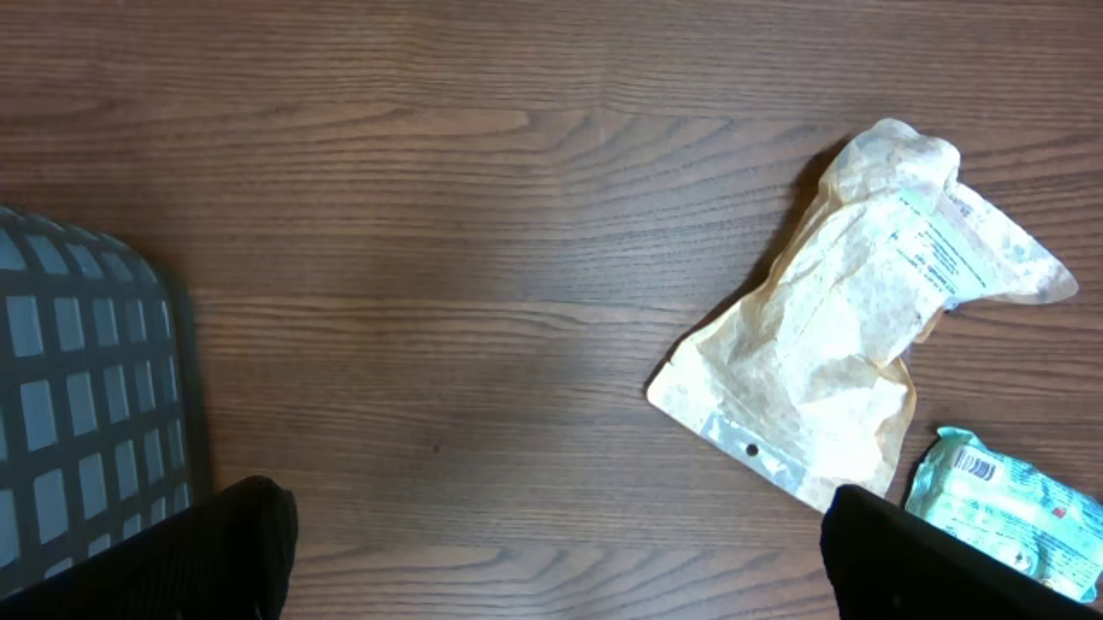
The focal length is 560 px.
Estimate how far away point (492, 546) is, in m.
0.37
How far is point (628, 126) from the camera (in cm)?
36.1
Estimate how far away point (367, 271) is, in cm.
35.9
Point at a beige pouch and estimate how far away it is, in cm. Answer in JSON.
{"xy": [783, 381], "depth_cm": 33.1}
